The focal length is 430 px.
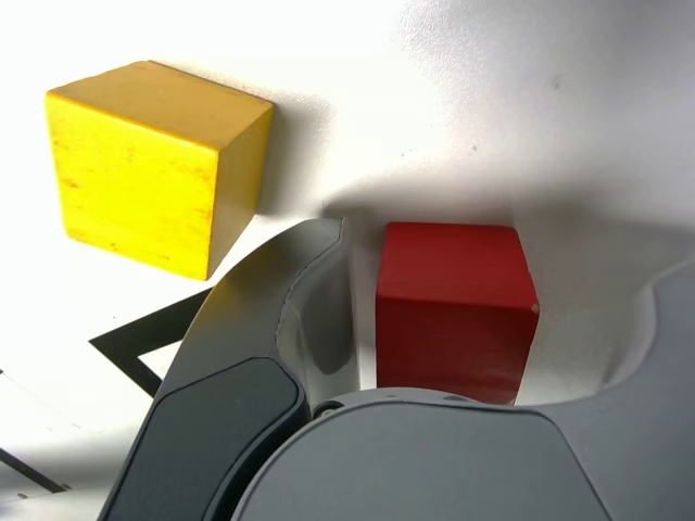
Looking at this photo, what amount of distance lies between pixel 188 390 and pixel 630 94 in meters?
0.123

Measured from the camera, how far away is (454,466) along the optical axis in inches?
2.07

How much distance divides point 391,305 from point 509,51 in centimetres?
7.0

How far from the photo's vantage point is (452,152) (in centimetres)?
12.3

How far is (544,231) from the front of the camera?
132mm

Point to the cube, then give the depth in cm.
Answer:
(456,308), 10.6 cm

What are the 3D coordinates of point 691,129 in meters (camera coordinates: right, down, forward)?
(0.090, -0.034, 0.108)

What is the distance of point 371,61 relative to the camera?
0.112 m

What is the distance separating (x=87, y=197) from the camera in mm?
105

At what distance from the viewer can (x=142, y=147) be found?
9.4 cm

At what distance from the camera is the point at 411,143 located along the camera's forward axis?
12.4 centimetres

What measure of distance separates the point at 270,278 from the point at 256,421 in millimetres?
37

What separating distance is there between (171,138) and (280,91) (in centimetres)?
4.1

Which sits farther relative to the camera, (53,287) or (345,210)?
(53,287)

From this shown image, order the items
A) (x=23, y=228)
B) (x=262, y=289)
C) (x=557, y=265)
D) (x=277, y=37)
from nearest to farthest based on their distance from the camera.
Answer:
(x=262, y=289) < (x=277, y=37) < (x=557, y=265) < (x=23, y=228)

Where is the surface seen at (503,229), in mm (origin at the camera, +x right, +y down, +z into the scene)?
(50, -10, 132)

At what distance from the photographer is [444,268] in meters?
0.117

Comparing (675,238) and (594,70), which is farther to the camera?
(675,238)
